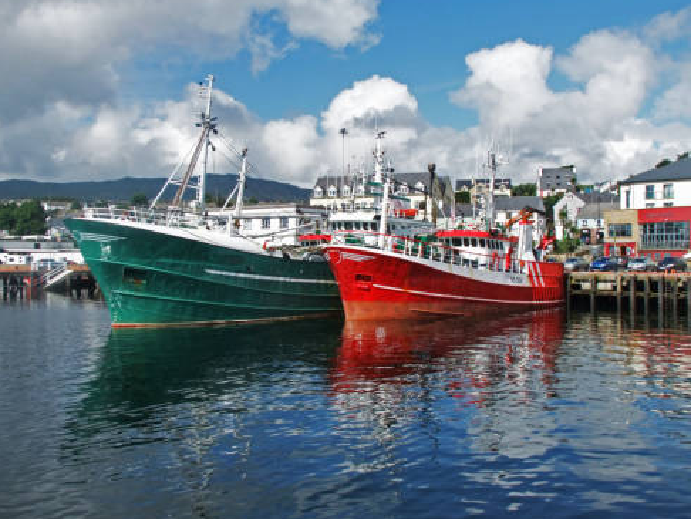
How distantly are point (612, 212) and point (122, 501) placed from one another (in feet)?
236

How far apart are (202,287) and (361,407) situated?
17458 millimetres

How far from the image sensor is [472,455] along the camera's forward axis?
41.8 feet

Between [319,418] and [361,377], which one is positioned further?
[361,377]

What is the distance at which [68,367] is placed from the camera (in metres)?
22.6

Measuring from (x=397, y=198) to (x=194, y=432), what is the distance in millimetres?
35112

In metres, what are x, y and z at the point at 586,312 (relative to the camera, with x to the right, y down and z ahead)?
(17.33, 3.77, 45.03)

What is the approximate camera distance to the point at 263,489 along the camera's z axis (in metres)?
10.9

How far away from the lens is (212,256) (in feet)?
102

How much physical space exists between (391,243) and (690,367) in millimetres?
16171

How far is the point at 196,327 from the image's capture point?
32.1 metres

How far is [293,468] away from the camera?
11.9 metres

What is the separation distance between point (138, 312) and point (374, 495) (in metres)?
23.3

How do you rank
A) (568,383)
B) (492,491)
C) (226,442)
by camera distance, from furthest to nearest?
(568,383) > (226,442) > (492,491)

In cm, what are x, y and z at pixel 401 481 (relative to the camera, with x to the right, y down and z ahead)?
(101, 400, 1137)

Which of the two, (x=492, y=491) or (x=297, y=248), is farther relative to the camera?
(x=297, y=248)

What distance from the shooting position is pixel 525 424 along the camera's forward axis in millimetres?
14860

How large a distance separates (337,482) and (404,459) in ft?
5.89

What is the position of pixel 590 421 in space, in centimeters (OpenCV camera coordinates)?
(585, 386, 1503)

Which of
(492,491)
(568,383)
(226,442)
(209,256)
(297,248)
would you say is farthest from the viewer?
(297,248)

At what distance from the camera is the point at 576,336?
31.0m

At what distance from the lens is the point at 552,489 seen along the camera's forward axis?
11.0 metres

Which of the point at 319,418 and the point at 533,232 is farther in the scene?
the point at 533,232
